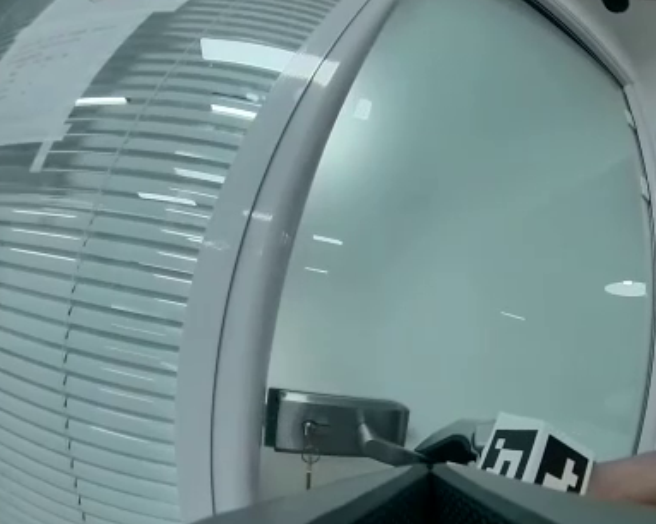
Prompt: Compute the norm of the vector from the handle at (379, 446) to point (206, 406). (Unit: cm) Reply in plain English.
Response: The segment joining the handle at (379, 446) and point (206, 406) has a length of 16.6 centimetres.

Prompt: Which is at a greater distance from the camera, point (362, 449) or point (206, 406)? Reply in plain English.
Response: Between point (362, 449) and point (206, 406), the greater distance from the camera belongs to point (362, 449).

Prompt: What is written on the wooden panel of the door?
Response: The door panel is glass, not wood.

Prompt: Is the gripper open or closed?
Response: Can't tell; its fingertips aren't clearly visible.

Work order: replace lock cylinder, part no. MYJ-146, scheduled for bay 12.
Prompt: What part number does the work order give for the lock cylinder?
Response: MYJ-146

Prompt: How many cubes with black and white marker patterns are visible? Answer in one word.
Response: One

